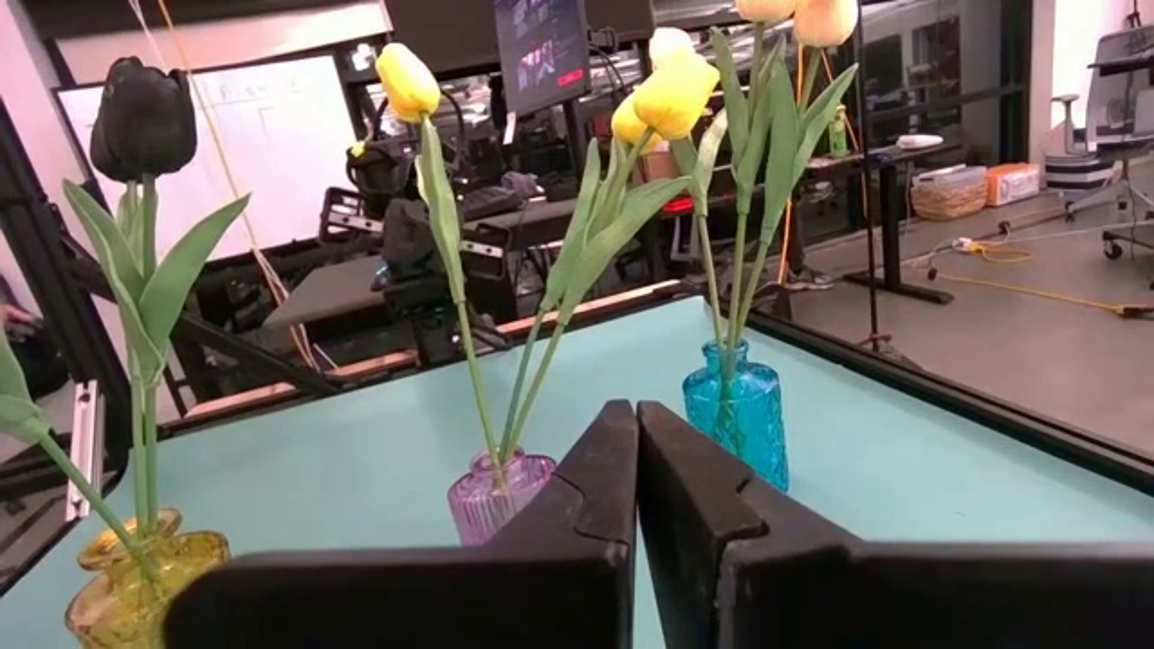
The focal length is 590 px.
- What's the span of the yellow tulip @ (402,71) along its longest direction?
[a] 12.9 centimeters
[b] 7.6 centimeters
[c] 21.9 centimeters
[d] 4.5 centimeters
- [d] 4.5 centimeters
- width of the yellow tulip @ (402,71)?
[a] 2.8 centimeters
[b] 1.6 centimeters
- [a] 2.8 centimeters
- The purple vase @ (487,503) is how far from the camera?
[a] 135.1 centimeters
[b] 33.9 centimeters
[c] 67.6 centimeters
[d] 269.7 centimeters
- [b] 33.9 centimeters
